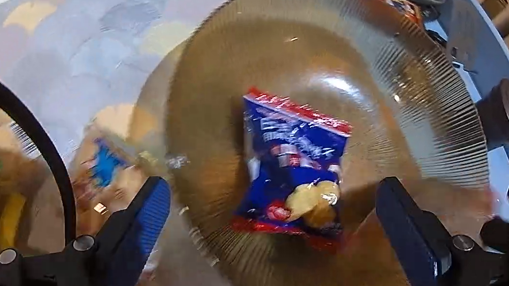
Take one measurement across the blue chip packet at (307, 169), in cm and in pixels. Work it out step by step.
True size ≈ 6.5 cm
Edge pixels: (247, 164), (341, 172)
Apparent size = √((341 - 247)² + (172 - 164)²) = 94 px
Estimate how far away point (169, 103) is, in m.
0.164
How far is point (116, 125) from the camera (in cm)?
21.0
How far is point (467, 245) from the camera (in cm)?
6.4
